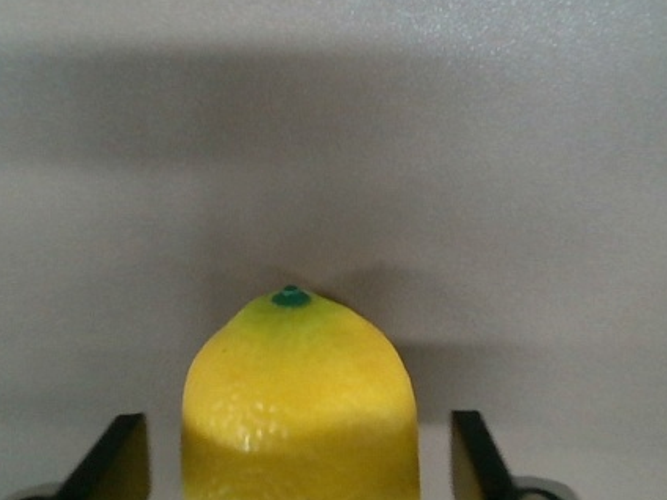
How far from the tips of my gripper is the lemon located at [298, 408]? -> I'd put it at 5.1cm.
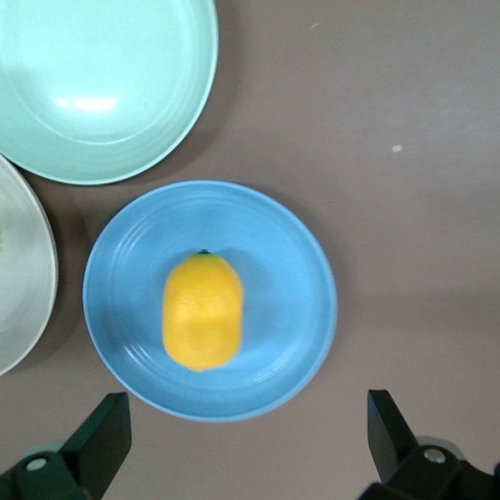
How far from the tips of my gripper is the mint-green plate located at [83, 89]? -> I'd put it at 25.8cm.
